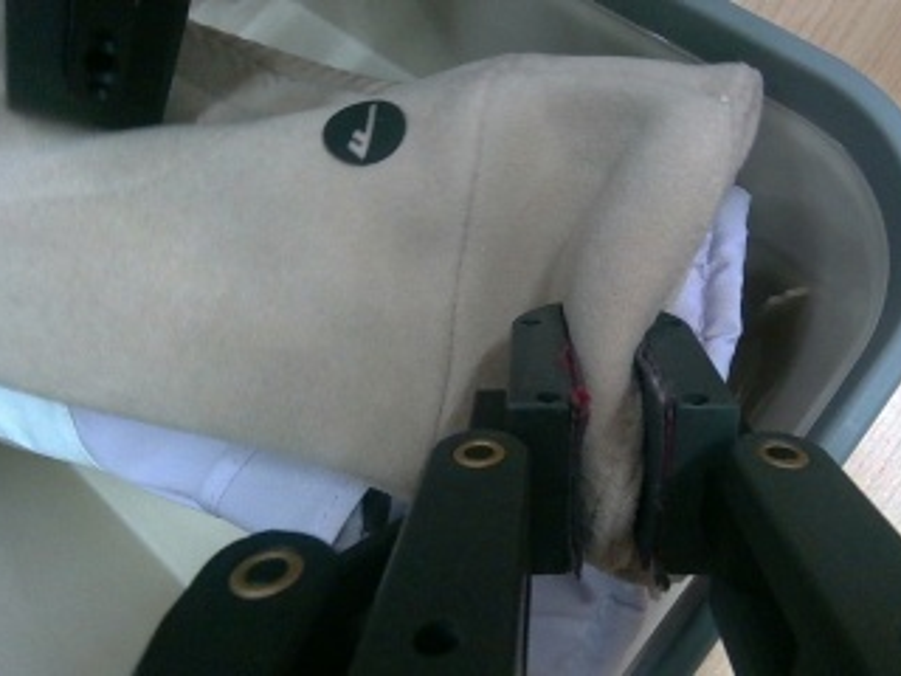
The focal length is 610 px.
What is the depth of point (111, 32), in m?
0.102
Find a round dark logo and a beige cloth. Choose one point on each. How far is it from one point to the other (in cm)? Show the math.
Round dark logo: pixel (364, 128), depth ≈ 9.6 cm
Beige cloth: pixel (221, 285), depth ≈ 9.7 cm
Difference across the image ≈ 3.4 cm
Depth difference = 9.7 - 9.6 = 0.1 cm
Distance = √(difference across the image² + depth difference²) = √(3.4² + 0.1²) = 3.4 cm
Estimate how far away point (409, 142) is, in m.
0.096
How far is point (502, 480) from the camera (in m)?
0.067
